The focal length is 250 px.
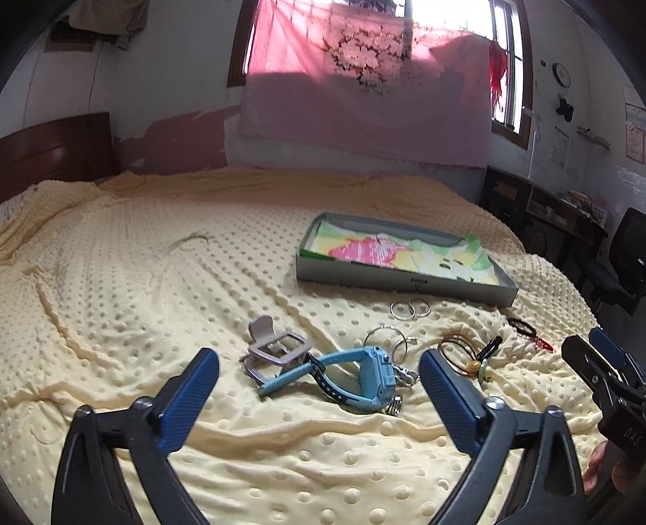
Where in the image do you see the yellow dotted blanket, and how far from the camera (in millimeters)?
(161,291), 272 millimeters

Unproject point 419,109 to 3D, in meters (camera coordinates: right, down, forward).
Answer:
(0.504, -0.868, 0.958)

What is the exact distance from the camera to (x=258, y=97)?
967mm

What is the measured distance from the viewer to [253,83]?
92.5 centimetres

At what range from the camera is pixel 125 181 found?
91.5 centimetres

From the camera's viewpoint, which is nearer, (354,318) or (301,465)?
(301,465)

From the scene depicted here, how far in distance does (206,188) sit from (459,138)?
1282 mm

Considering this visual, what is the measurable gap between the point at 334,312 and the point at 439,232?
37.7 centimetres

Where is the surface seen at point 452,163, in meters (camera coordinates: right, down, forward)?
(0.706, -0.626, 1.074)

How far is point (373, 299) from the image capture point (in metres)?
0.31

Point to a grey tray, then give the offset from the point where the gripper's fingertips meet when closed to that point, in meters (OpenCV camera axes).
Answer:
[403,282], offset (0.111, -0.033, 0.182)

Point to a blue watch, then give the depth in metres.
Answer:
[363,375], 0.204 metres

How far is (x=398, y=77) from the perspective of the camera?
882mm

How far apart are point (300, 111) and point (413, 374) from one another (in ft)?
4.06

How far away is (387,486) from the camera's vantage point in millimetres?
109

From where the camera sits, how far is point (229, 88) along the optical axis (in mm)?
939

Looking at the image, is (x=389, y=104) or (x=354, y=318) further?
(x=389, y=104)

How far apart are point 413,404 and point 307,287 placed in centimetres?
19.4

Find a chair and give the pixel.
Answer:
(622, 258)

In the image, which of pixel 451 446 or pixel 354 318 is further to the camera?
pixel 354 318

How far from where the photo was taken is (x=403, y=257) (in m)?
0.43
